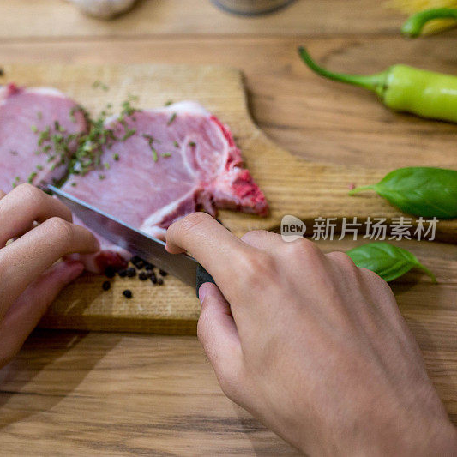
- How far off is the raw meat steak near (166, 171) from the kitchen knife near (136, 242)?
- about 5.7cm
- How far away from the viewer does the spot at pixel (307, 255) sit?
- about 34.2cm
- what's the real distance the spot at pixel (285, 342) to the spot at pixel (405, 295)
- about 12.8cm
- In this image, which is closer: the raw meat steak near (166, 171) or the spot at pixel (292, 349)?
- the spot at pixel (292, 349)
